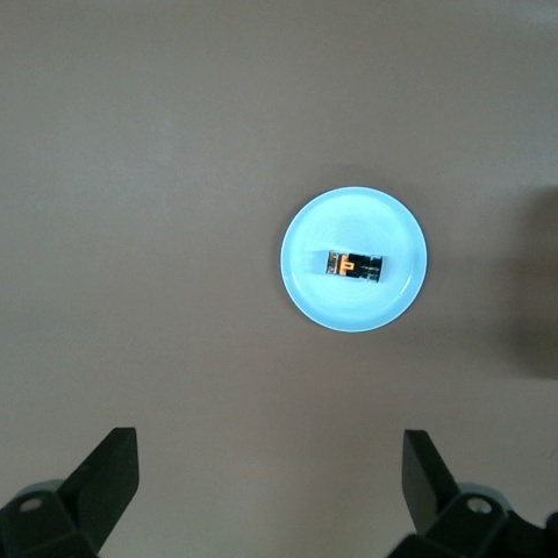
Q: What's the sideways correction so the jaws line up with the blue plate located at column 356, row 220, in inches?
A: 3.3 inches to the right to line up with the blue plate.
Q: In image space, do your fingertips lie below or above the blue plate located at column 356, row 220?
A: In the photo, the fingertips are below the blue plate located at column 356, row 220.
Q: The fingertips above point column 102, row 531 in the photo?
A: Yes.
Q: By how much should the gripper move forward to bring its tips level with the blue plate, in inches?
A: The blue plate is 16.8 inches ahead.
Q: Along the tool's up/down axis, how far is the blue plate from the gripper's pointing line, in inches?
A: 4.2 inches up in the wrist view.
